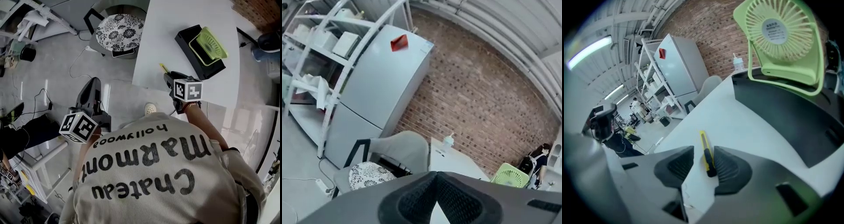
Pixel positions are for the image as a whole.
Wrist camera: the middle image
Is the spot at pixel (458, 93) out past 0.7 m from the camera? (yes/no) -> Yes.
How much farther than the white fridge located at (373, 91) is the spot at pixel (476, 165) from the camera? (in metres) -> 0.14
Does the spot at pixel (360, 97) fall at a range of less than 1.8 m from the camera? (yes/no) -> Yes.
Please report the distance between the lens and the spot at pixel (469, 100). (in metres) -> 1.42
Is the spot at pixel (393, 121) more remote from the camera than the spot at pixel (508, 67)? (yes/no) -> No.
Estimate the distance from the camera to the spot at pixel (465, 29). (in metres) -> 1.43
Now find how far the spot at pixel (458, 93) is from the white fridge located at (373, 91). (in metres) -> 1.11
